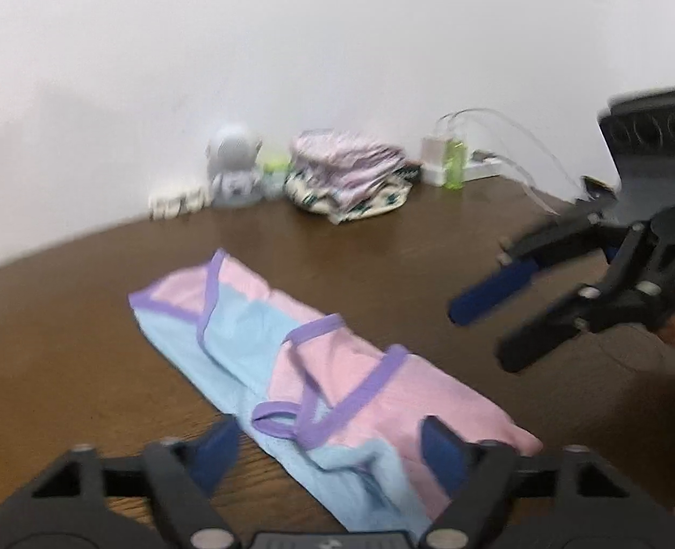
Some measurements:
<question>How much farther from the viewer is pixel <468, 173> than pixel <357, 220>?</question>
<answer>20.0 cm</answer>
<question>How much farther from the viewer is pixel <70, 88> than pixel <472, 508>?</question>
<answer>43.2 cm</answer>
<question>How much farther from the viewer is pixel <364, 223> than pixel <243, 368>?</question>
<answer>26.5 cm</answer>
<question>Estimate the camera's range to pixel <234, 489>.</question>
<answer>19.8 cm</answer>
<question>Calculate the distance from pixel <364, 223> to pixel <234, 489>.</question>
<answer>40.5 cm</answer>
